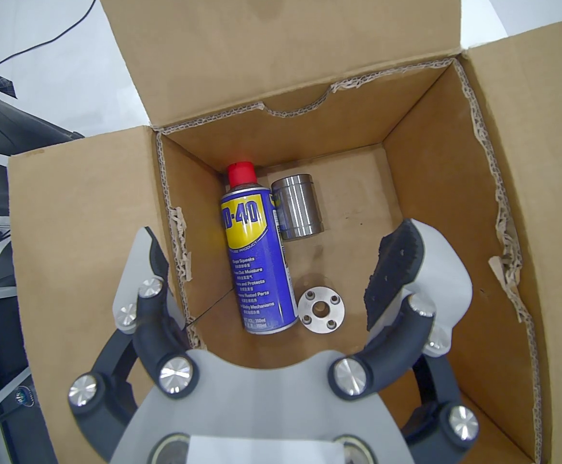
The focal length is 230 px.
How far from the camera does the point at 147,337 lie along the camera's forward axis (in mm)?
69

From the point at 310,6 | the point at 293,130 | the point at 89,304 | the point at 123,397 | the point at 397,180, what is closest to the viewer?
the point at 123,397

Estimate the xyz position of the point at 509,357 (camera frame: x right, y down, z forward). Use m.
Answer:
(0.166, 0.091, 0.161)

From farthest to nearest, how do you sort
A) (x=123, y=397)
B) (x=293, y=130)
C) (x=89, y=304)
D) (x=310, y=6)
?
(x=293, y=130) → (x=89, y=304) → (x=310, y=6) → (x=123, y=397)

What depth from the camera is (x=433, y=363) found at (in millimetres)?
72

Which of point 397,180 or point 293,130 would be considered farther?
point 397,180

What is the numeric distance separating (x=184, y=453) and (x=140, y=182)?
163mm

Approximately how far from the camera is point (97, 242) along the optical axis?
160 mm

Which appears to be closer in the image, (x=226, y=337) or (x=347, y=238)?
(x=226, y=337)

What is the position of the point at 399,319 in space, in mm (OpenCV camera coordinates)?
(36, 27, 71)

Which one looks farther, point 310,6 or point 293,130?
point 293,130

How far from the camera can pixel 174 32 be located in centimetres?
12.7

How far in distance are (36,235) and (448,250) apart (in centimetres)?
25.5

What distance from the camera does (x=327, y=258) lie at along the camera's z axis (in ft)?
1.002

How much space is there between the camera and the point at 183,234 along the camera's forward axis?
17.6cm

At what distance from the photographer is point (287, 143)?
9.29 inches

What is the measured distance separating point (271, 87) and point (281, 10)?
0.043 metres

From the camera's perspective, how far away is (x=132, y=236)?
162 mm

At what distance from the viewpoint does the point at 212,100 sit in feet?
0.485

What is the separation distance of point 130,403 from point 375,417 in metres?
0.071

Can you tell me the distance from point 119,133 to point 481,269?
29.2 cm

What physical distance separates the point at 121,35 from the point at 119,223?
0.407ft

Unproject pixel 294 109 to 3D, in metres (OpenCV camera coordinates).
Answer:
(0.010, -0.097, 0.177)
